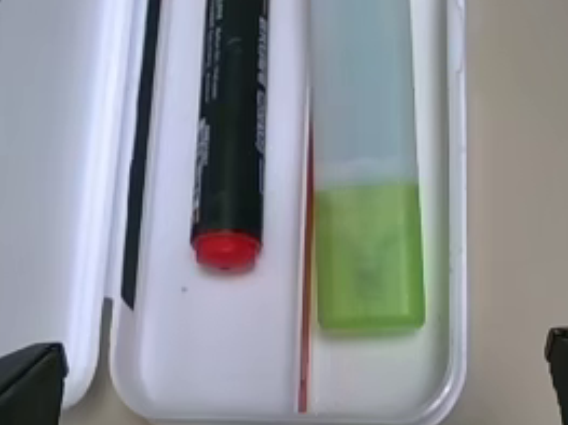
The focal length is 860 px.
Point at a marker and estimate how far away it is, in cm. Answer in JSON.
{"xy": [230, 160], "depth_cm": 21.9}
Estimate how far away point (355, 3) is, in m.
0.212
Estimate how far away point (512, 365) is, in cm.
20.1
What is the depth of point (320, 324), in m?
0.206
